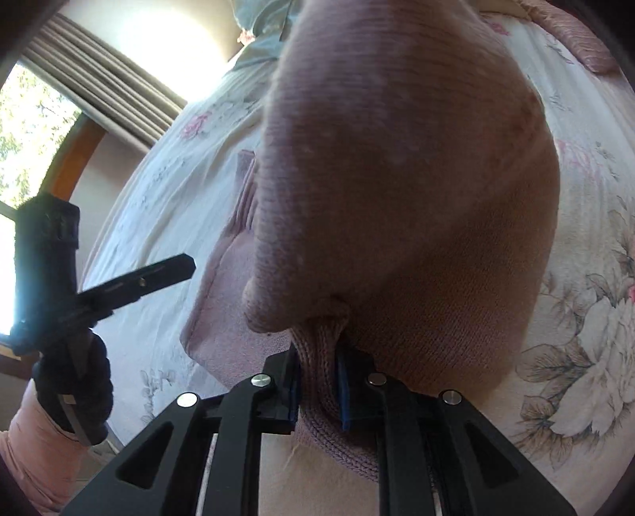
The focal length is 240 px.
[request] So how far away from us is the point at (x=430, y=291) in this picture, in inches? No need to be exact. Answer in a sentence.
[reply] The point at (x=430, y=291) sits 6 inches from the camera.
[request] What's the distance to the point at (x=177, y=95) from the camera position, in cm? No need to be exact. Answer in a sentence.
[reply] The point at (x=177, y=95) is at a depth of 83 centimeters.
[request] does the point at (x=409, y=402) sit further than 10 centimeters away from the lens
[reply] No
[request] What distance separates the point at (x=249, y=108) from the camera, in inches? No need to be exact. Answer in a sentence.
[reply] The distance between the lens and the point at (x=249, y=108) is 16 inches.
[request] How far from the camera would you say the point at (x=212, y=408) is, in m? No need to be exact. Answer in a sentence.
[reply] Along the camera's viewing axis, the point at (x=212, y=408) is 0.07 meters out.
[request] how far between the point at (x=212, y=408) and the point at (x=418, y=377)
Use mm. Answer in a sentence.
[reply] The vector from the point at (x=212, y=408) to the point at (x=418, y=377) has a length of 121 millimeters.
